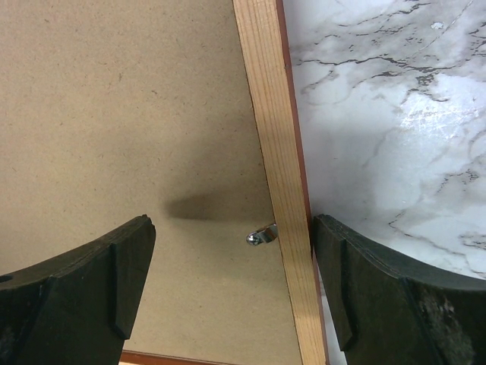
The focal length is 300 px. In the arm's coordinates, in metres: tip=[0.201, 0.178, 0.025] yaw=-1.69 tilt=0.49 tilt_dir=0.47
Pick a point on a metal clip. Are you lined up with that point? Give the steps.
Metal clip: at (266, 235)
Going straight down, the gripper lands at: (237, 215)
Error right in the picture: about 0.015 m
Error up in the picture: about -0.009 m
Picture right, in the arm's axes = (cos(yaw), sin(yaw)) = (cos(-1.69), sin(-1.69)) = (-0.119, -0.993)
Picture up, in the arm's axes = (-sin(yaw), cos(yaw)) = (0.993, -0.119)
Move = error right * picture right + error up * picture up = 0.015 * (-0.119, -0.993) + (-0.009) * (0.993, -0.119) = (-0.011, -0.014) m
Goal = tip + move = (0.201, 0.178) + (-0.011, -0.014) = (0.190, 0.164) m
Distance to move = sqrt((-0.011)^2 + (-0.014)^2) = 0.018 m
Lined up (within 0.02 m)? 0.018 < 0.02, so yes
